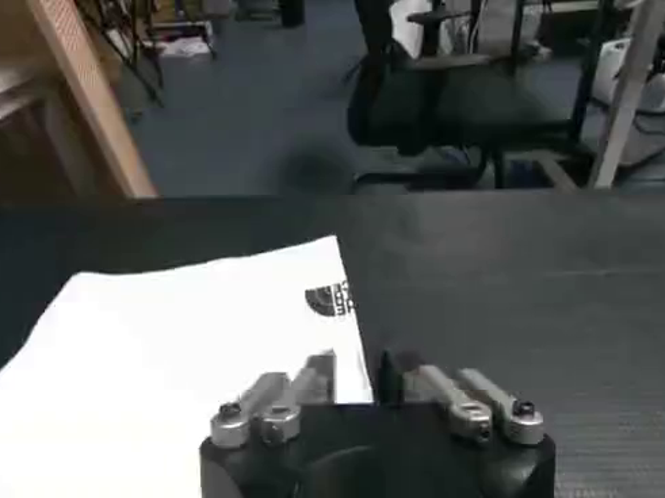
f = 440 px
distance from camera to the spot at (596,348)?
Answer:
0.208 meters
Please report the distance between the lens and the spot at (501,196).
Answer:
0.312 meters
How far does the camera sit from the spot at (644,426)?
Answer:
0.177 meters
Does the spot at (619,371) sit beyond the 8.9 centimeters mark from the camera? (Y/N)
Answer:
Y
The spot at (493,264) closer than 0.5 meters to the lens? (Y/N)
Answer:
Y
